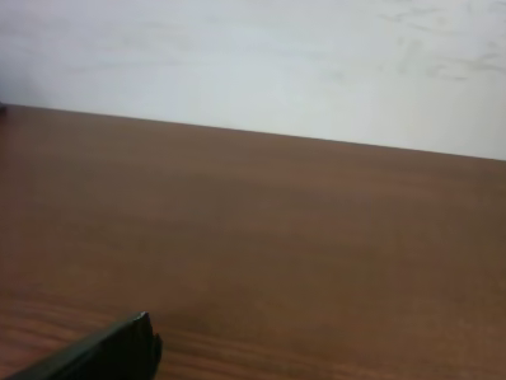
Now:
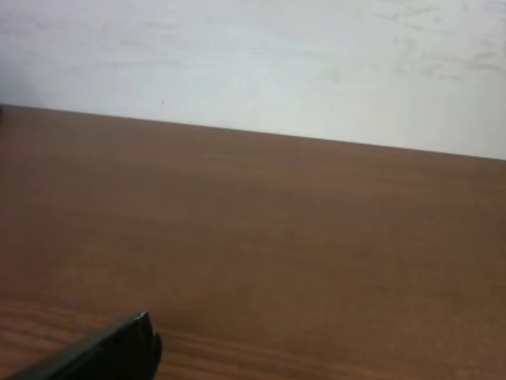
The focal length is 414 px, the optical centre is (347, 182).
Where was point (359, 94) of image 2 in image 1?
[362, 95]
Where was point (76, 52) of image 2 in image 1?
[81, 52]
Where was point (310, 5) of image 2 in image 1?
[314, 6]
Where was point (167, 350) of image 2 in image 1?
[168, 349]
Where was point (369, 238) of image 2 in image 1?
[372, 238]
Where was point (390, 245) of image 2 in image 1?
[393, 246]
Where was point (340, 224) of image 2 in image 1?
[343, 224]
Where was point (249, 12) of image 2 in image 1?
[253, 12]
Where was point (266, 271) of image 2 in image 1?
[269, 271]
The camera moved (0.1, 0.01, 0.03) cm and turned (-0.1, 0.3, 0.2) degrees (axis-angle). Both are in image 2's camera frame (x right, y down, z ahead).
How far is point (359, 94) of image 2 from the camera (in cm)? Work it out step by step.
Same point in image 1: (362, 95)
Lens distortion: small
Corrected for the turn = (362, 95) rotated by (0.1, -0.3, -0.2) degrees = (360, 94)
Disparity in x = 360 − 359 = 1 px, too small to triangulate
Depth by eye ≈ 59.7 cm
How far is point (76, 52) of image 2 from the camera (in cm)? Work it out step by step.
Same point in image 1: (81, 52)
Lens distortion: small
Corrected for the turn = (81, 52) rotated by (0.1, -0.3, -0.2) degrees = (77, 52)
Disparity in x = 77 − 76 = 1 px, too small to triangulate
Depth by eye ≈ 61.2 cm
